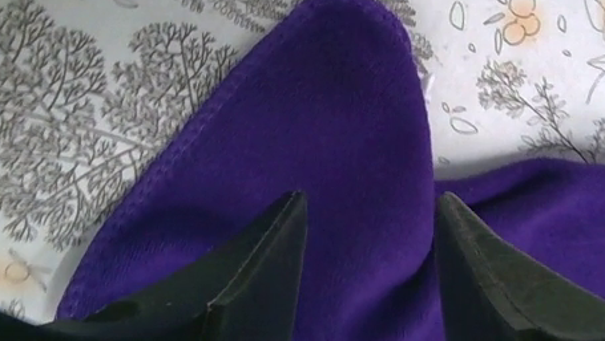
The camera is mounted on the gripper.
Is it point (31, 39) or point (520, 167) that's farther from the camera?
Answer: Point (520, 167).
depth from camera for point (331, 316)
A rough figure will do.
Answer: 8in.
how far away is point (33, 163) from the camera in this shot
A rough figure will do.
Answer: 7in.
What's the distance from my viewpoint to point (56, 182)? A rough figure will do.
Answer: 7in.
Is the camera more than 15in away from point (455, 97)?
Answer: No.
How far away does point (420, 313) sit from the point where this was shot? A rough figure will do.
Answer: 8in.
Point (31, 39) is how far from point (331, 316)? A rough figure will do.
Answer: 5in.
